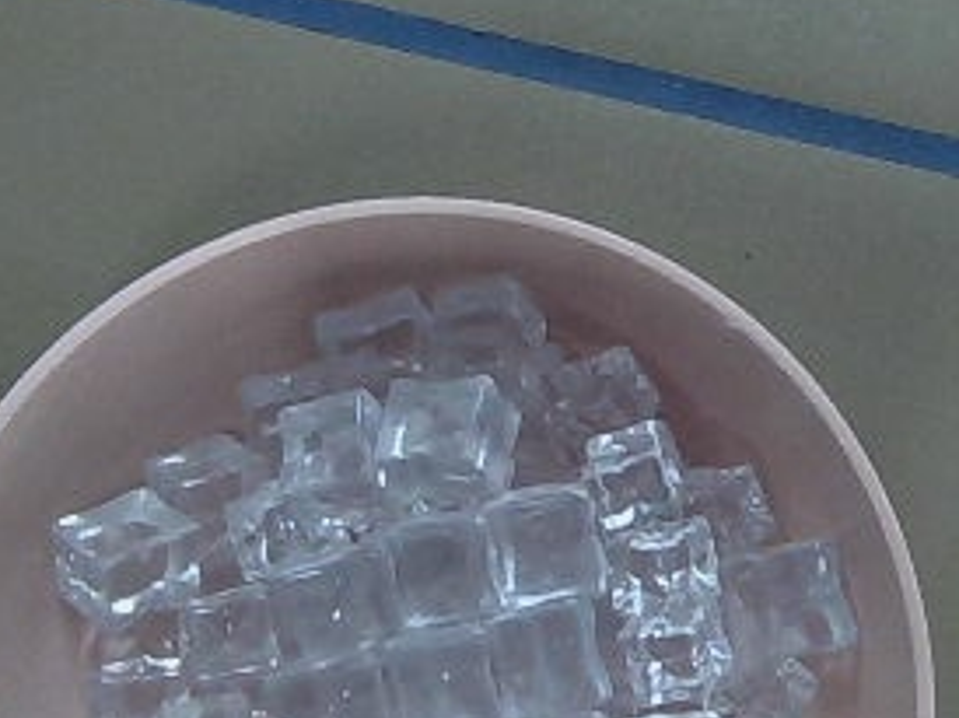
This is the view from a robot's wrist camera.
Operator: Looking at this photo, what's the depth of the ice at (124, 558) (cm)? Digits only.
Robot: 36
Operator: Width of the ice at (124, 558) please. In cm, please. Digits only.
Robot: 3
